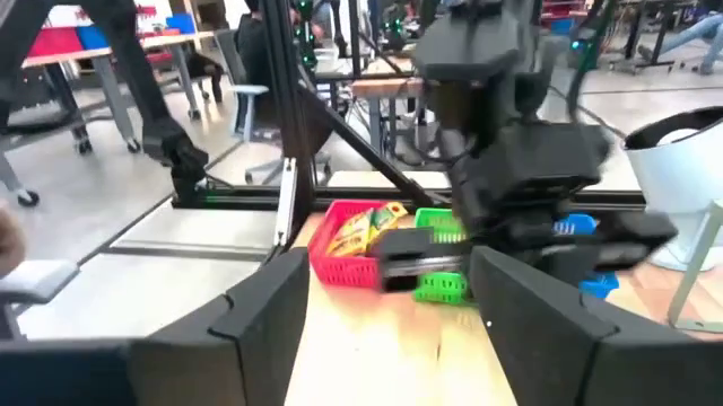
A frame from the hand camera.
1. which way to nudge the arm for the red basket seen at (345, 271), left or right
Format: JSON
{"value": "left"}
2. Should the end effector go left or right so it's aligned with the pale green stand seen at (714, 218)? Format: JSON
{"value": "right"}
3. Give me the fingertip distance to the green basket seen at (443, 285). Measure in meters. Roughly is fine. Format: JSON
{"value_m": 0.35}
4. In the camera on the hand, the red basket seen at (345, 271) is how much up or down from the gripper center line (meters)? Roughly is fine. Format: JSON Count down as positive.
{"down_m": 0.20}
